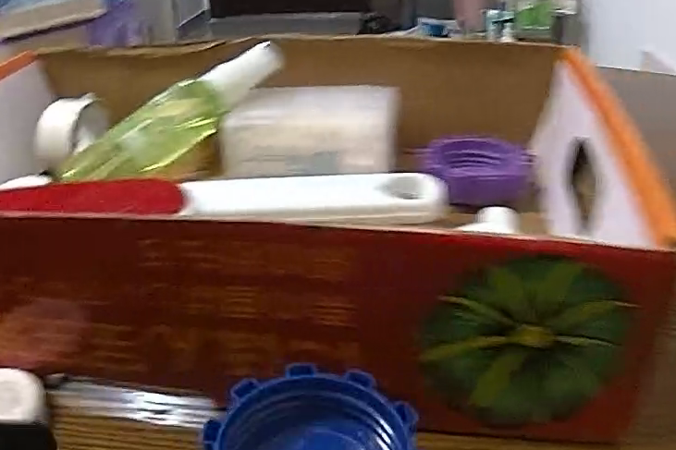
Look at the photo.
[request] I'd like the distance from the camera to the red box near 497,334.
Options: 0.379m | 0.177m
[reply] 0.177m
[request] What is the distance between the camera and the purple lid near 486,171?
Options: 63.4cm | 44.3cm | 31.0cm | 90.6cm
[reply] 31.0cm
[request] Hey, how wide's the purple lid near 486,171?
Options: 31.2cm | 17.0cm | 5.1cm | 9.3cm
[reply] 5.1cm
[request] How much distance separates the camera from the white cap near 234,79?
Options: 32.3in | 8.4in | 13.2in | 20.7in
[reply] 13.2in
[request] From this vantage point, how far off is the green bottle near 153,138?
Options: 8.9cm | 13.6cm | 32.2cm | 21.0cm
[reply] 32.2cm
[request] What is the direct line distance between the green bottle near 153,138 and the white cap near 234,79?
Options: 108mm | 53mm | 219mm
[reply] 53mm
